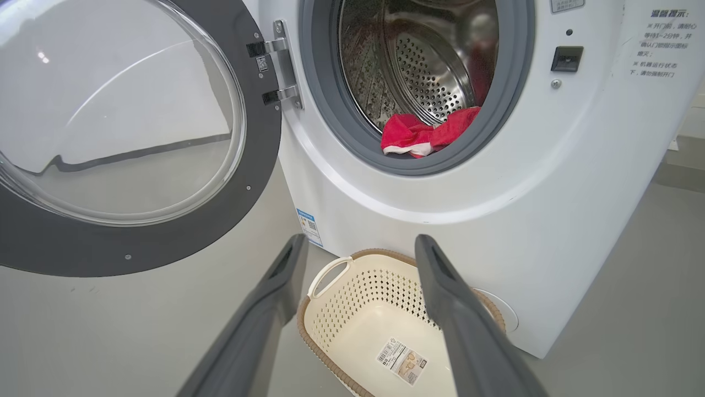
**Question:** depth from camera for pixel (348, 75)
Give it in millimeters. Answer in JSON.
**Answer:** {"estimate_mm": 506}

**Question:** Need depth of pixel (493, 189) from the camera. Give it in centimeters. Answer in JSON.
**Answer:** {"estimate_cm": 34.5}

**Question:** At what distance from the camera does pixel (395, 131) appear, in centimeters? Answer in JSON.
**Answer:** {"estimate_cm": 45.9}

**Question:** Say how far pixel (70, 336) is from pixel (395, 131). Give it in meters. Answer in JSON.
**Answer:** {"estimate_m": 0.860}

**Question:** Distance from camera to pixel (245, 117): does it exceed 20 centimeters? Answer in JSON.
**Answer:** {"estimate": true}

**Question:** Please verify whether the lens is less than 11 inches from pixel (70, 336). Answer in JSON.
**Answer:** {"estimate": false}

